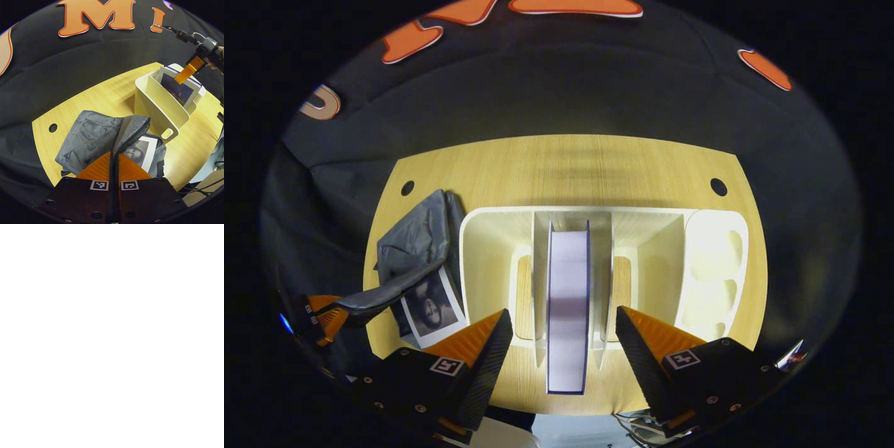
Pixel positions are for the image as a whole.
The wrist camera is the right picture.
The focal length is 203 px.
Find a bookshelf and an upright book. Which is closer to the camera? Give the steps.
Bookshelf: pixel (484, 252), depth ≈ 28.5 cm
Upright book: pixel (566, 304), depth ≈ 12.4 cm
Depths: 12.4 < 28.5
Closer: upright book
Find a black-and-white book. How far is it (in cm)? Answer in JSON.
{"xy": [433, 307], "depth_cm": 33.2}
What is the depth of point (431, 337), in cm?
30.7
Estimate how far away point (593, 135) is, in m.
0.480
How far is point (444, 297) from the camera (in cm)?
33.3
